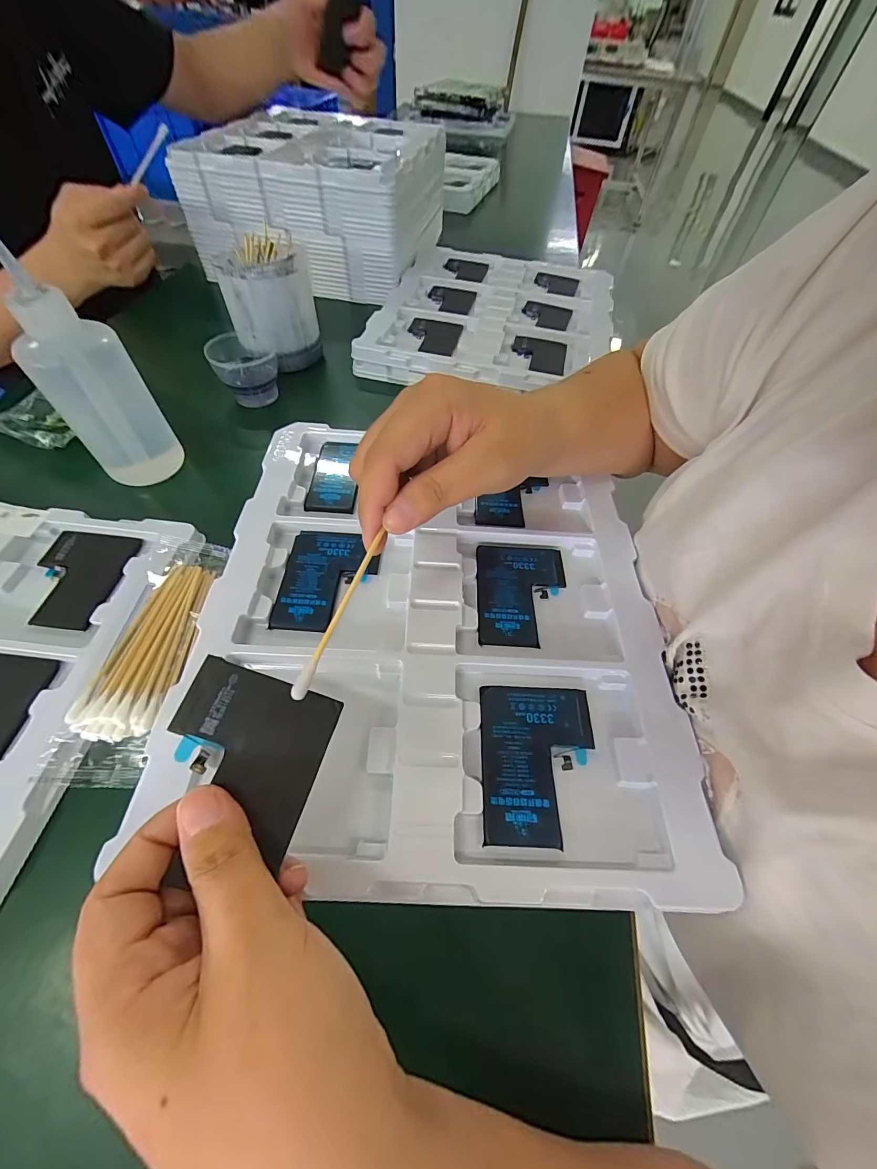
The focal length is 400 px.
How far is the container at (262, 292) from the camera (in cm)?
41.6
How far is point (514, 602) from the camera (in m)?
0.26
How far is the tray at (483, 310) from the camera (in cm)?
50.2
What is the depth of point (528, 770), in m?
0.20
